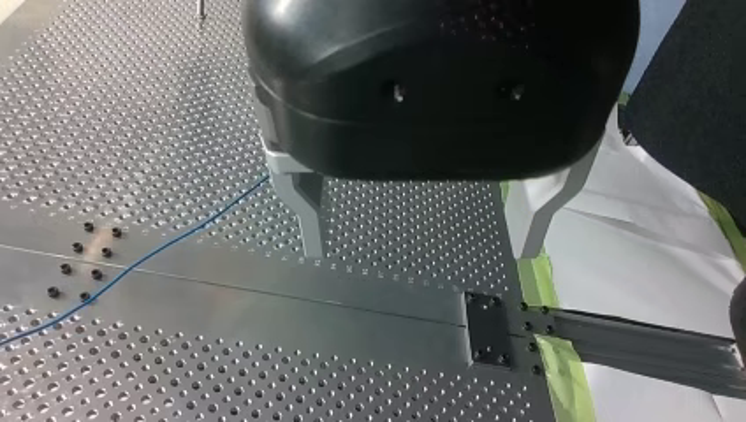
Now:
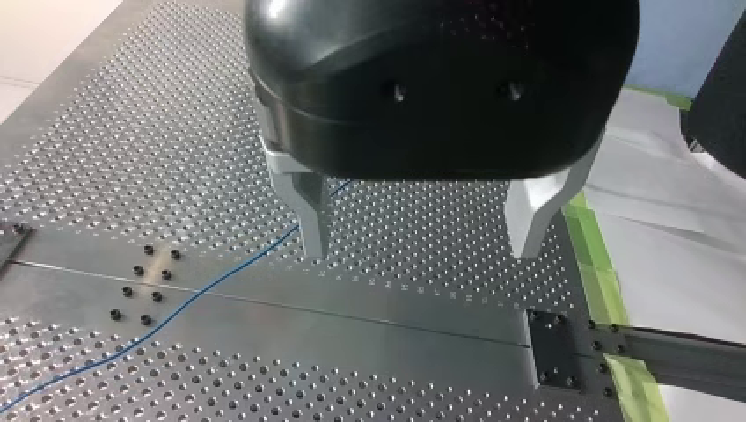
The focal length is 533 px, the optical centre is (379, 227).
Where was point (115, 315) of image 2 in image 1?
[52, 293]
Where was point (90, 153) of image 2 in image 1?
[27, 126]
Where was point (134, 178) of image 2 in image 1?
[74, 153]
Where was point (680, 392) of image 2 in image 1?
[602, 370]
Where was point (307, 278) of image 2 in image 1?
[252, 259]
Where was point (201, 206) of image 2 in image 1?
[144, 183]
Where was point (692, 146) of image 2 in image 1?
[627, 140]
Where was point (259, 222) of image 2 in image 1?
[204, 201]
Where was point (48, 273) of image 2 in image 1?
out of view
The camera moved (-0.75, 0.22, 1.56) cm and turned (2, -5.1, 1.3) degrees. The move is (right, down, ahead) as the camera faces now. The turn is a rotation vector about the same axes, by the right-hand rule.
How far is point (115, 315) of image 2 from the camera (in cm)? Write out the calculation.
Same point in image 1: (52, 293)
Lens distortion: small
With the camera's turn undone = (52, 293) rotated by (-2, 5.1, -1.3) degrees = (114, 315)
Parallax in x = 114 - 115 = -1 px, too small to triangulate
Estimated depth ≈ 54.4 cm
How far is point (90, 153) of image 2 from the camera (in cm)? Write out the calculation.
Same point in image 1: (27, 126)
Lens distortion: small
With the camera's turn undone = (27, 126) rotated by (-2, 5.1, -1.3) degrees = (91, 157)
Parallax in y = 157 - 153 = 4 px, too small to triangulate
Estimated depth ≈ 69.9 cm
